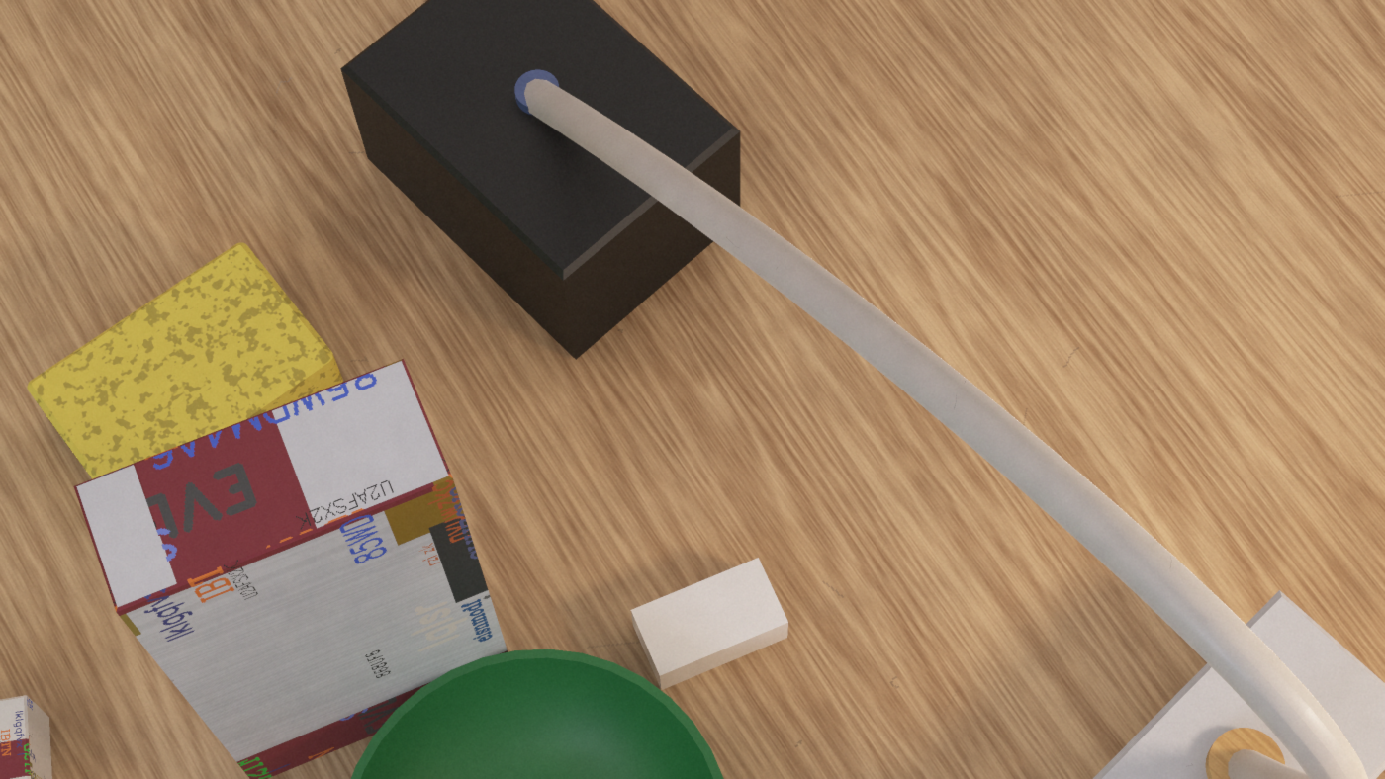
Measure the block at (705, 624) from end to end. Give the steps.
Physical span ≈ 4.7 cm
Edge pixels: (644, 650), (775, 596)
Apparent span = √((775 − 644)² + (650 − 596)²) = 142 px
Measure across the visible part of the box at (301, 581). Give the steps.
Physical span ≈ 9.2 cm
Edge pixels: (142, 643), (465, 518)
Apparent span = √((465 − 142)² + (643 − 518)²) = 346 px
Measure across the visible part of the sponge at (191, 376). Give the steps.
Physical span ≈ 8.8 cm
Edge pixels: (75, 454), (296, 307)
Apparent span = √((296 − 75)² + (454 − 307)²) = 265 px
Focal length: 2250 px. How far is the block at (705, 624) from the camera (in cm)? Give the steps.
Depth = focal length × physical span / apparent span = 2250 × 4.7 / 142 = 74.5 cm
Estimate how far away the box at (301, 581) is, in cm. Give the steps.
Depth = focal length × physical span / apparent span = 2250 × 9.2 / 346 = 59.8 cm
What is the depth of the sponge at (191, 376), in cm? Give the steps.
Depth = focal length × physical span / apparent span = 2250 × 8.8 / 265 = 74.7 cm
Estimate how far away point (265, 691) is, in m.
0.667
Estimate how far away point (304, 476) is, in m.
0.588
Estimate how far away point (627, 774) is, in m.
0.730
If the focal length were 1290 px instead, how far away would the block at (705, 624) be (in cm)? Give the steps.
Depth = focal length × physical span / apparent span = 1290 × 4.7 / 142 = 42.7 cm
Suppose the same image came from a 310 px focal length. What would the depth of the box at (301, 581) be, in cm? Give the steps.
Depth = focal length × physical span / apparent span = 310 × 9.2 / 346 = 8.2 cm
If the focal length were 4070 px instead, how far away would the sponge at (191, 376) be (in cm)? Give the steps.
Depth = focal length × physical span / apparent span = 4070 × 8.8 / 265 = 135.2 cm
